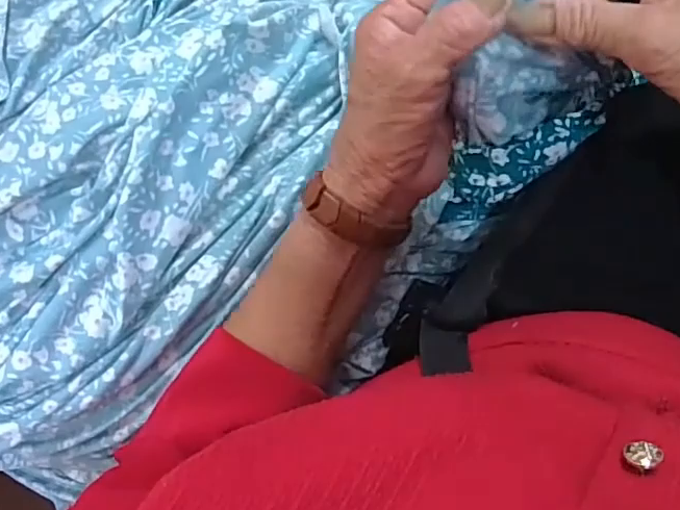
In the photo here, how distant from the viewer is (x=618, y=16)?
0.211 m

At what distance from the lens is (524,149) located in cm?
32.2

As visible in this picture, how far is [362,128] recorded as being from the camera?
0.260 metres

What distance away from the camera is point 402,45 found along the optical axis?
0.244 metres

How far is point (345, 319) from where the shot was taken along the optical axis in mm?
318

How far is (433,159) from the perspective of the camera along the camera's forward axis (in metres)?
0.283

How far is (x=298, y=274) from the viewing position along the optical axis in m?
0.293

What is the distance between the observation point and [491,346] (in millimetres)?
291

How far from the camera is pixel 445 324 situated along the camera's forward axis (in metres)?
0.314
